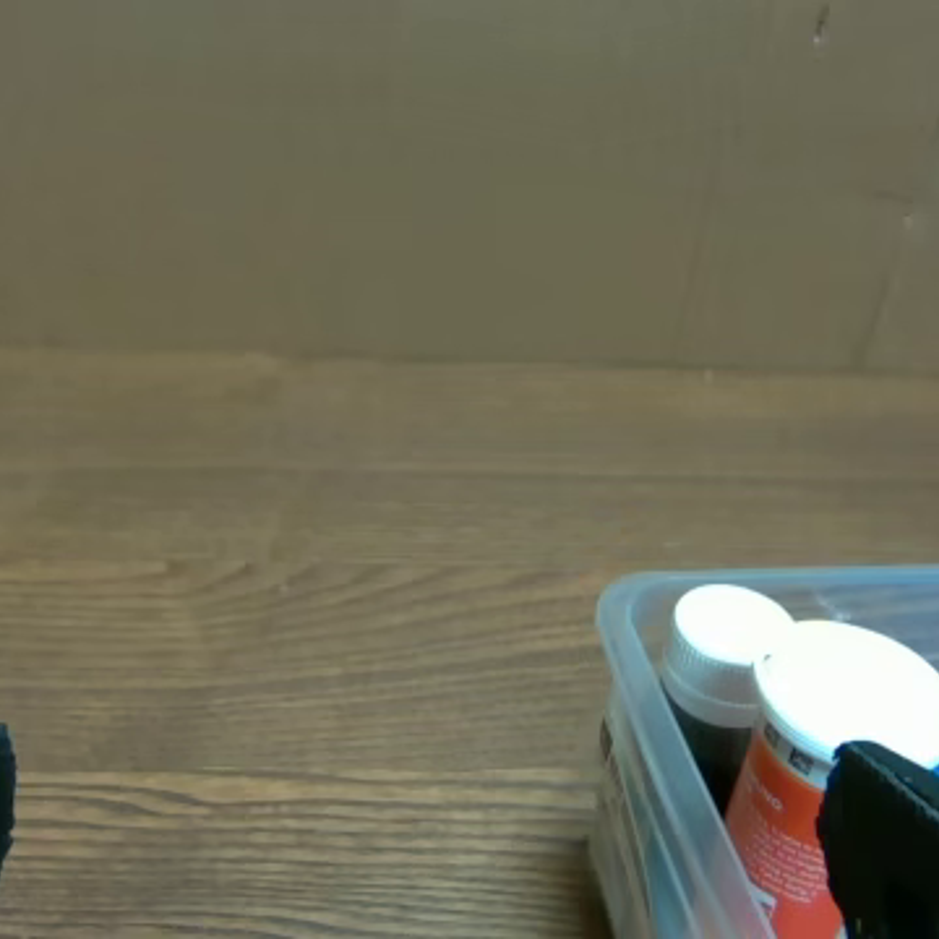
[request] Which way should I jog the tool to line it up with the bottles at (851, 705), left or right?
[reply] right
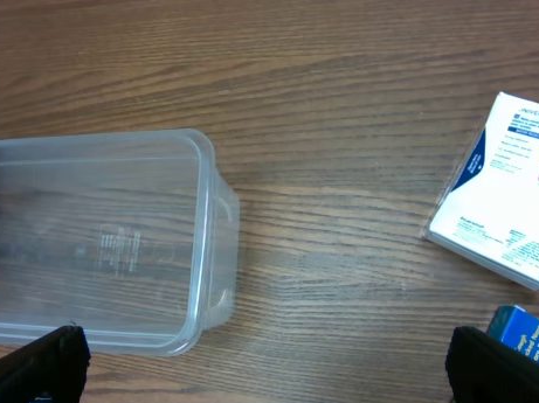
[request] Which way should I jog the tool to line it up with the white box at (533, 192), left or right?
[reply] right
